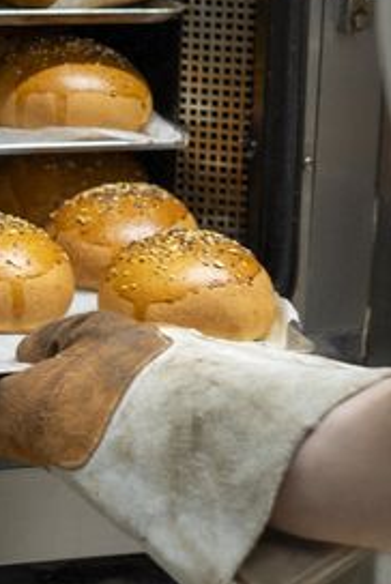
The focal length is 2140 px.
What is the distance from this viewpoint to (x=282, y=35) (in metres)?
2.49

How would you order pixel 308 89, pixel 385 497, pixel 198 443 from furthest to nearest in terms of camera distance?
pixel 308 89
pixel 198 443
pixel 385 497

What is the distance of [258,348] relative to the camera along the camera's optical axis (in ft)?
6.69

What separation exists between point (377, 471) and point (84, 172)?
1.24 metres

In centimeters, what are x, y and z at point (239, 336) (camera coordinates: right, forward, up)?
(5, 241, -5)

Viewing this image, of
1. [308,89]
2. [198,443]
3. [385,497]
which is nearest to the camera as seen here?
[385,497]

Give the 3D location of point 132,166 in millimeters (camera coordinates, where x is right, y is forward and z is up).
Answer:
(-81, 2732, 161)

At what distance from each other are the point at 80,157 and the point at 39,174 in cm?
6

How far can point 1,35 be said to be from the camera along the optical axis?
9.18 feet

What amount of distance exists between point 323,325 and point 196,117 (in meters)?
0.30

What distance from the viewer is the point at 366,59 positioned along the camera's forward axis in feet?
8.10

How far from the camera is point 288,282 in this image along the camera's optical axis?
8.38 feet

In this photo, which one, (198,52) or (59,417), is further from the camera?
(198,52)

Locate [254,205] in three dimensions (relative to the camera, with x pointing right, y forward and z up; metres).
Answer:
(0.07, 2.61, 0.11)

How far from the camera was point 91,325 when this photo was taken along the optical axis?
215 centimetres

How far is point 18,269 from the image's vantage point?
239 cm

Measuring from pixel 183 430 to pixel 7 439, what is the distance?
0.93ft

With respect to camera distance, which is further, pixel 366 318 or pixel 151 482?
pixel 366 318

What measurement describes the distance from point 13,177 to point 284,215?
1.29ft

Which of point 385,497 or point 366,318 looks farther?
point 366,318

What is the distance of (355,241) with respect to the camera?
2527 mm

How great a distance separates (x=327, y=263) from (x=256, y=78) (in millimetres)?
240

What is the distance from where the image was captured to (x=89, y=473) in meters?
2.01
